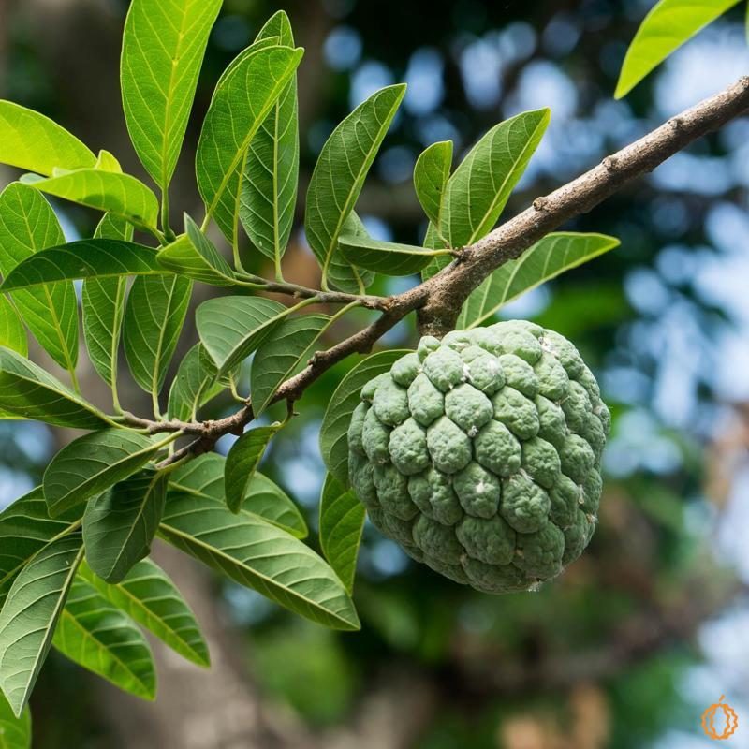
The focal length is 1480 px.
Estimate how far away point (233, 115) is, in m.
0.461
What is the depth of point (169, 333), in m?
0.515
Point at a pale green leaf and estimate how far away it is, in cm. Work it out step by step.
Pixel: (273, 164)
Edges: (266, 256), (285, 12)
Apparent size = sqrt((285 - 266)^2 + (256 - 12)^2) = 245 px
Real size: about 8.2 cm
Depth = focal length * real size / apparent size = 1480 * 8.2 / 245 = 49.5 cm
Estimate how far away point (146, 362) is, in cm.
52.5
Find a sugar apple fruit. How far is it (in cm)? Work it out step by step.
Pixel: (483, 455)
Edges: (474, 330), (496, 592)
Apparent size = sqrt((496 - 474)^2 + (592 - 330)^2) = 263 px
Real size: about 8.3 cm
Depth = focal length * real size / apparent size = 1480 * 8.3 / 263 = 46.7 cm
